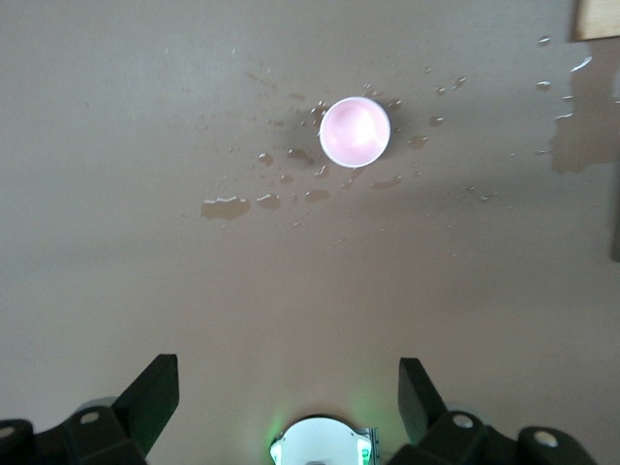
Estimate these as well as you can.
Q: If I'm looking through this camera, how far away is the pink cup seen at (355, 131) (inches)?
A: Somewhere near 17.3 in.
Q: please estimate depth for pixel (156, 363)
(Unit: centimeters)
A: Around 14.1 cm.
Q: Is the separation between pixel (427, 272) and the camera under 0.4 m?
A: No.
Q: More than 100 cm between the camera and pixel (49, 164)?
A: No.
